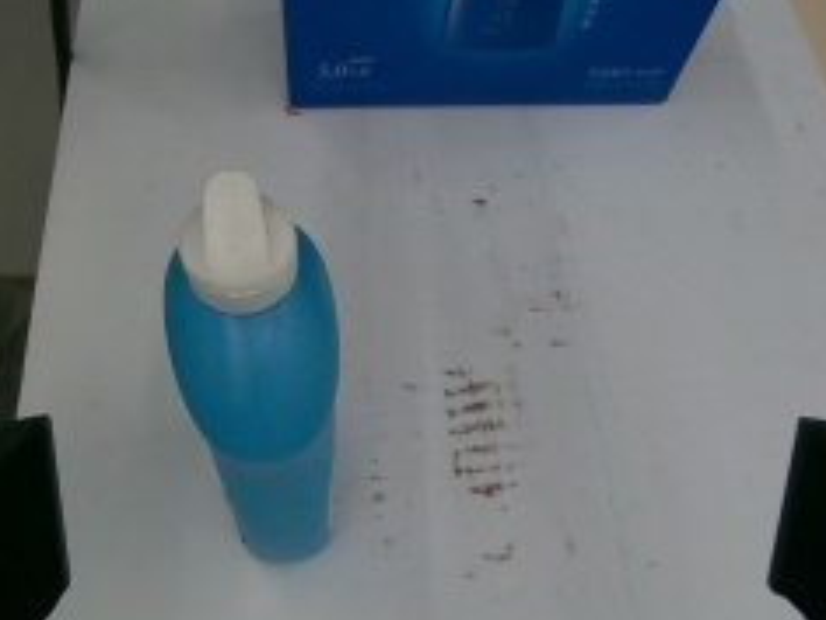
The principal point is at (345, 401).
### I need the 3D location of the bottle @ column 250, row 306 in the camera's coordinate frame (x right, y down, z forward). What is it in millimetres?
(-27, -27, 215)

